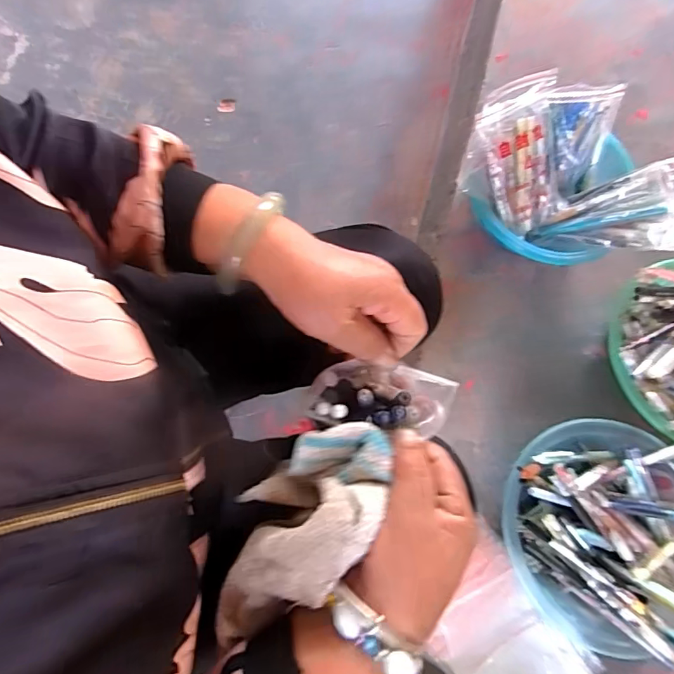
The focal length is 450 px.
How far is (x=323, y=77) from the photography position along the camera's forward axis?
87.1 cm

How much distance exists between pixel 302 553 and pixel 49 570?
131mm

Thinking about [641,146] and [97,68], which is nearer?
[641,146]

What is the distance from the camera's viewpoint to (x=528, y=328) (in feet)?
2.255

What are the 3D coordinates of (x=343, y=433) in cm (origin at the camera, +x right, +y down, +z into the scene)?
(0.1, 5.6, 28.5)

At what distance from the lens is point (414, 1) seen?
903 mm

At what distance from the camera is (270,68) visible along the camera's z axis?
848 millimetres

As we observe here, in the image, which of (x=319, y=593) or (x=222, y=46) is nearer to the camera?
(x=319, y=593)

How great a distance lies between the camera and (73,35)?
800 millimetres

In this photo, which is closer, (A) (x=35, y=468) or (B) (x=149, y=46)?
(A) (x=35, y=468)

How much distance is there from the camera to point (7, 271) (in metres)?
0.184

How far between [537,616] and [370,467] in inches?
17.87

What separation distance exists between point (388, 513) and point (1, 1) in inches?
48.13

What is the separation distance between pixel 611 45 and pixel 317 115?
49.7 cm

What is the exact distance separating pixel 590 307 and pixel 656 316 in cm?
7.8

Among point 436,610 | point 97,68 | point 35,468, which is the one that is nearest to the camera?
point 35,468

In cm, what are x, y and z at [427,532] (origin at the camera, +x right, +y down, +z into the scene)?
(4.6, 10.4, 26.9)

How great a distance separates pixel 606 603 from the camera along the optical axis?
592 mm

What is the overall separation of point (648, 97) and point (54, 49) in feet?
3.604

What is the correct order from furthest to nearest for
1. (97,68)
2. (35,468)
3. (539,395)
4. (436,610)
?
(97,68) → (539,395) → (436,610) → (35,468)

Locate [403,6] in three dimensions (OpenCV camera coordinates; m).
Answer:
(0.135, -0.689, 0.901)

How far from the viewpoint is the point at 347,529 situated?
26.1 centimetres

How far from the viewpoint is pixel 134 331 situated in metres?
0.223
